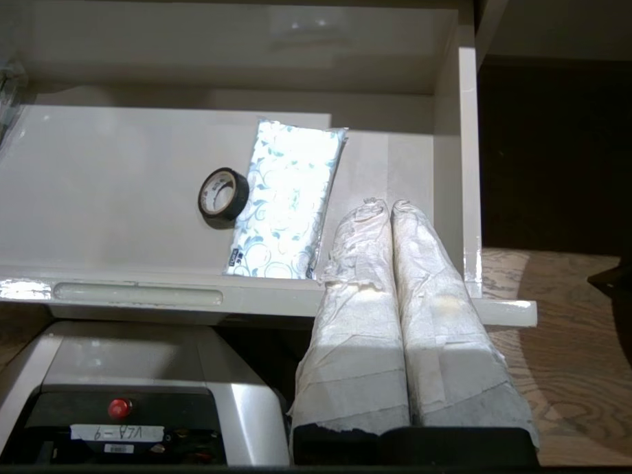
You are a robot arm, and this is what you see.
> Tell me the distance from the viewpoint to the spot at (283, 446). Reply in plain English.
It's roughly 61.8 centimetres from the lens.
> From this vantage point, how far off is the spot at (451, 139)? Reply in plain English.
43.2 centimetres from the camera.
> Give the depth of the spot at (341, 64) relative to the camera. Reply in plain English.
The depth is 51.7 centimetres.
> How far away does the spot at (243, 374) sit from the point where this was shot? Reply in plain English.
The camera is 63.1 centimetres from the spot at (243, 374).
